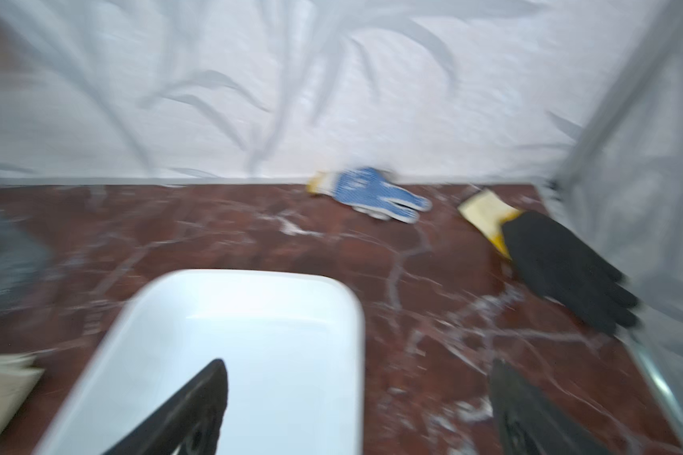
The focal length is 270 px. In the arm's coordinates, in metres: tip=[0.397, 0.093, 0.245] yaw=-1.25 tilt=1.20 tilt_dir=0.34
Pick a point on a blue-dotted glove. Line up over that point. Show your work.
Blue-dotted glove: pixel (360, 188)
Where the gripper would land: (365, 441)
Gap right in the picture ≈ -0.003 m
Gap up in the picture ≈ 0.327 m
Picture right, in the arm's axes = (cos(yaw), sin(yaw)) = (cos(-1.25), sin(-1.25)) = (0.315, -0.949)
Picture up, in the arm's axes = (-sin(yaw), cos(yaw)) = (0.949, 0.315)
Move = gap right × picture right + gap up × picture up = -0.003 × (0.315, -0.949) + 0.327 × (0.949, 0.315) = (0.309, 0.106) m
Target = tip + move = (0.397, 0.093) + (0.309, 0.106) = (0.706, 0.199) m
Length of the move = √(0.309² + 0.106²) = 0.327 m
Lined up already (within 0.02 m)? 0.327 ≥ 0.02, so no
